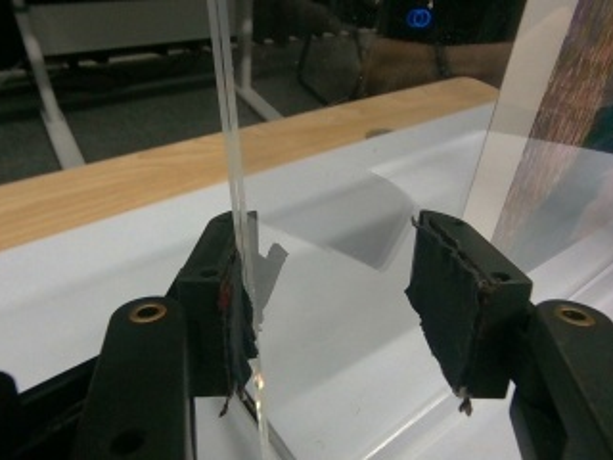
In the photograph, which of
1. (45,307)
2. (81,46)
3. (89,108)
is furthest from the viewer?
(89,108)

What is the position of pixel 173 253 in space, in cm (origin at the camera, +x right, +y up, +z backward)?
(-8.3, -1.5, -25.5)

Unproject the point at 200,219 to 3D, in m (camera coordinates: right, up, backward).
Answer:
(-0.073, 0.007, -0.281)

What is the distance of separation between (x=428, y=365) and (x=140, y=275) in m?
0.17

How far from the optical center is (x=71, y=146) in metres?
1.34

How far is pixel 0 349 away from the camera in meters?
0.20

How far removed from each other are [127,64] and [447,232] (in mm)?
2137

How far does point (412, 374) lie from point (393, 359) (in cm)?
1.2

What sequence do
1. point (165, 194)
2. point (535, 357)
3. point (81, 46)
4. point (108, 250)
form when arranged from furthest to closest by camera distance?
point (81, 46) → point (165, 194) → point (108, 250) → point (535, 357)

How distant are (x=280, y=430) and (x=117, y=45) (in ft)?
5.55

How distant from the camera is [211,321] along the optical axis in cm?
7.4

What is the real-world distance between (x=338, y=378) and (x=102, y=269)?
5.83 inches

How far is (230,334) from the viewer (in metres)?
0.08

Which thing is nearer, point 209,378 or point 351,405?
point 209,378

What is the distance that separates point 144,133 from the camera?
149.9 centimetres

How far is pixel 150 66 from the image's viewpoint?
1.91 metres

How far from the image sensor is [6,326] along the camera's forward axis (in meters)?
0.20

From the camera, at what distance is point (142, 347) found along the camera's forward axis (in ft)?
0.20

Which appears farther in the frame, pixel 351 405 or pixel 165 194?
pixel 165 194

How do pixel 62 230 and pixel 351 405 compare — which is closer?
pixel 351 405

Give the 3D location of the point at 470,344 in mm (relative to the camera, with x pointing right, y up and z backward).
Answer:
(30, -21, -77)

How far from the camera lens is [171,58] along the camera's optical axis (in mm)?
1992

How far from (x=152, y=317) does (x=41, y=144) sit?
5.214ft
